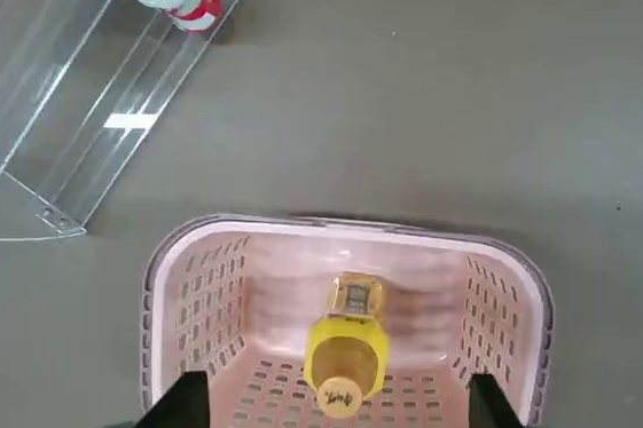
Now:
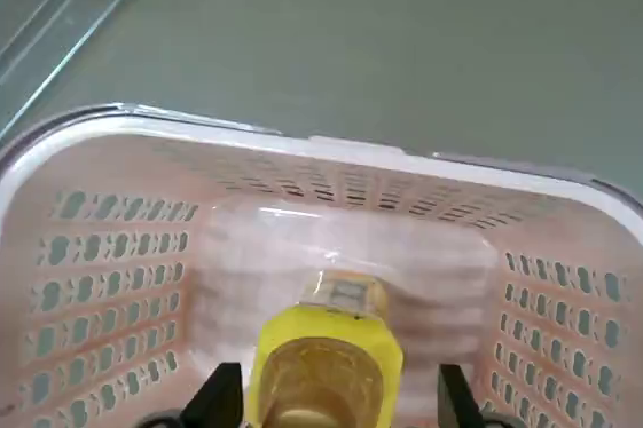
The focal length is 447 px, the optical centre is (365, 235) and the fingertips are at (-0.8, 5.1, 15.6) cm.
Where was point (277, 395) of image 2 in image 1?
[322, 369]
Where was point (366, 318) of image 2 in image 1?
[367, 322]
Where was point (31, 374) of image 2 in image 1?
[179, 360]
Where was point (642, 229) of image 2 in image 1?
[520, 270]
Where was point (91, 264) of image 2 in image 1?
[198, 293]
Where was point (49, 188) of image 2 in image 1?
[183, 260]
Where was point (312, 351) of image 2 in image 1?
[338, 344]
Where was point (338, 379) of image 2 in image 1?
[352, 360]
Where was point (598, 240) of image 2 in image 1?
[503, 270]
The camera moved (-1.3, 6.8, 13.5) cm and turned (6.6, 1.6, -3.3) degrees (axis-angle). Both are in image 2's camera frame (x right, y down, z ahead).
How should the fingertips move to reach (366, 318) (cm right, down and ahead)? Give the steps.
In image 1: (367, 322)
Lens distortion: small
With the camera's turn undone = (367, 322) rotated by (-6.6, -1.6, 3.3) degrees = (348, 377)
Shift in y = 377 - 318 = 59 px
Pixels from centre = 377 - 235 = 142 px
Depth = (focal length × move down - pixels from centre × move ahead) / shift = (447 × 6.8 - 142 × 13.5) / 59 = (3039.6 - 1917) / 59 = 1122.6 / 59 = 19.0 cm
Right of the camera = (x - centre x) × depth / focal length = (366 - 365) × 19.0 / 447 = 0.0 cm
Down from the camera = (y - centre y) × depth / focal length = (318 - 235) × 19.0 / 447 = 3.5 cm
From the fingertips = (right, down, depth) - fingertips = (0.0, 3.5, 19.0) - (-0.8, 5.1, 15.6) = (0.8, -1.6, 3.4) cm
Between the fingers? no
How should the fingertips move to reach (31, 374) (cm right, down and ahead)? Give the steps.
In image 1: (179, 360)
Lens distortion: small
With the camera's turn undone = (179, 360) rotated by (-6.6, -1.6, 3.3) degrees = (148, 408)
Shift in x = 148 - 31 = 117 px
Pixels from centre = 148 - 365 = -217 px
Depth = (focal length × move right - pixels from centre × move ahead) / shift = (447 × (-1.3) - (-217) × 13.5) / 117 = (-581.1 - (-2929.5)) / 117 = 2348.4 / 117 = 20.1 cm
Right of the camera ≈ -15.2 cm
Down from the camera ≈ 6.4 cm
From the fingertips = (right, down, depth) - fingertips = (-15.2, 6.4, 20.1) - (-0.8, 5.1, 15.6) = (-14.4, 1.3, 4.5) cm
Between the fingers? no
